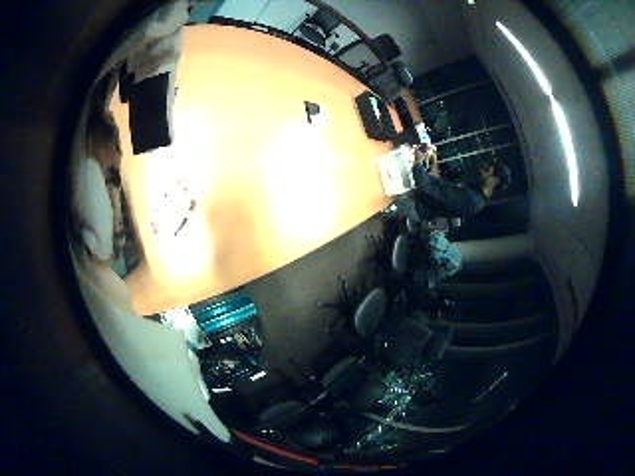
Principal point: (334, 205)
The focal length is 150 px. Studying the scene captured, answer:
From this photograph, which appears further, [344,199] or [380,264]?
[380,264]

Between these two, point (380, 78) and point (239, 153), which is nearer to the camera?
point (239, 153)

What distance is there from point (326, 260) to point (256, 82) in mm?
1632

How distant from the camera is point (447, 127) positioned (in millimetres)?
3547

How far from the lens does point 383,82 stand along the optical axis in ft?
5.997

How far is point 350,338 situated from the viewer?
57.99 inches

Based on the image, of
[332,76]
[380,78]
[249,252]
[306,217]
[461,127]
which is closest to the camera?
[249,252]

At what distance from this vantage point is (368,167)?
1.051 meters

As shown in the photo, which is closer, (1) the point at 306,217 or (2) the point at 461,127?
(1) the point at 306,217

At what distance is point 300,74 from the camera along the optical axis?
2.318 ft

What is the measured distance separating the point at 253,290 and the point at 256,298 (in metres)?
0.082

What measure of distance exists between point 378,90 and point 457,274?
3.794 m

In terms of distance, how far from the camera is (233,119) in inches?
17.49

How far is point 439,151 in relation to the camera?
12.468ft

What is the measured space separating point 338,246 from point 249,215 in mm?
1391

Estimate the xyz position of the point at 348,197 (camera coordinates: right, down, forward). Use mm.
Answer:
(71, -33, 846)

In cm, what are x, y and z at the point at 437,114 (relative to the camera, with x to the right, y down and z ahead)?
(320.8, -280.7, 361.4)

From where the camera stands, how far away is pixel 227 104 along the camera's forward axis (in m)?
0.423

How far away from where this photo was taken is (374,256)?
7.234ft

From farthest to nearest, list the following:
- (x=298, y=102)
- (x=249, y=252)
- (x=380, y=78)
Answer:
(x=380, y=78) > (x=298, y=102) > (x=249, y=252)

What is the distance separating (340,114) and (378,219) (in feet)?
6.122

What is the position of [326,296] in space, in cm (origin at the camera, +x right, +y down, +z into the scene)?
(-10.7, 105.5, 149.4)

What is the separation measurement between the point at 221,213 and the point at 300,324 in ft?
4.773
